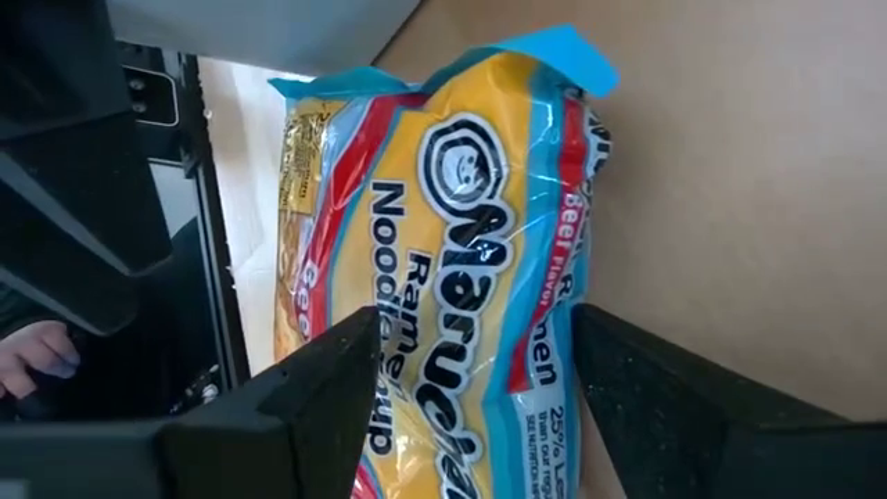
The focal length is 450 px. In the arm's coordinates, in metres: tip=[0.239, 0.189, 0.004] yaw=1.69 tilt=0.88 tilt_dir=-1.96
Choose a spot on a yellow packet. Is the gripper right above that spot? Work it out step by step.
Yellow packet: at (471, 236)
Going straight down, the gripper lands at: (488, 326)
Error right in the image ≈ 0.012 m, ignoring height (the point only appears left of the landing spot because of the viewpoint)
Error up in the image ≈ 0.021 m
Image right, in the arm's axes = (cos(yaw), sin(yaw)) = (cos(1.69), sin(1.69)) = (-0.119, 0.993)
Image up, in the arm's axes = (-sin(yaw), cos(yaw)) = (-0.993, -0.119)
Move = error right × image right + error up × image up = 0.012 × (-0.119, 0.993) + 0.021 × (-0.993, -0.119) = (-0.022, 0.009) m
New position = tip + move = (0.239, 0.189) + (-0.022, 0.009) = (0.217, 0.198) m
Distance to move = √((-0.022)² + 0.009²) = 0.024 m
Lined up (within 0.02 m)? 0.024 ≥ 0.02, so no
